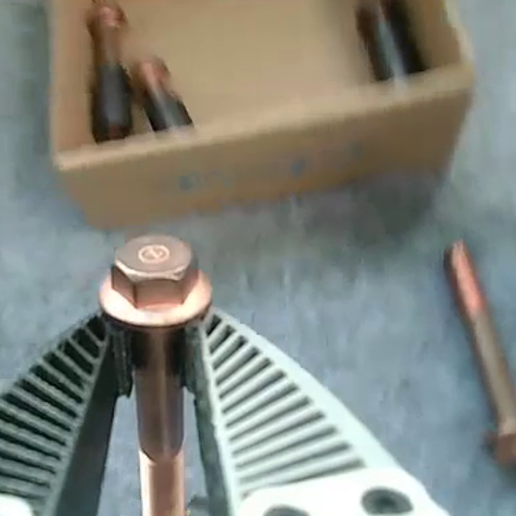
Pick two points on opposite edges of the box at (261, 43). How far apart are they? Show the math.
Real size ≈ 15.6 cm
Endpoints: (52, 72), (454, 18)
Size in the image = √((454 - 52)² + (72 - 18)²) = 406 px
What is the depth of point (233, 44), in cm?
30.0
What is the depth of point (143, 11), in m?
0.33
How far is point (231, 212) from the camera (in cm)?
26.2
